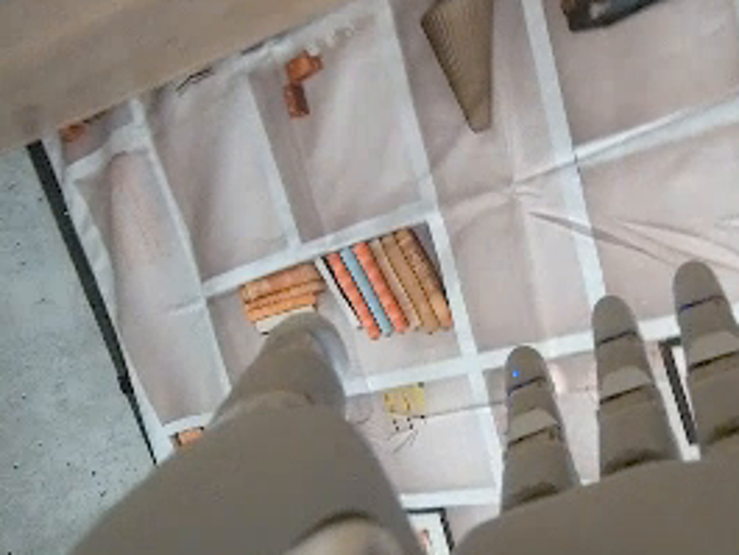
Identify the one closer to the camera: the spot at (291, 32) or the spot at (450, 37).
The spot at (450, 37).
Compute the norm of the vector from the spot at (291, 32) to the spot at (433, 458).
45.5 cm.
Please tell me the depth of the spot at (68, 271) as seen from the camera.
107.8 cm.
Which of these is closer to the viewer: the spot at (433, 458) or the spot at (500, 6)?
The spot at (500, 6).
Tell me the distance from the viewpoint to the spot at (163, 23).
62.7 cm.
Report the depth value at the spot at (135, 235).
92.0 cm.
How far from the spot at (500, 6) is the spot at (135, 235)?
58.0 cm.
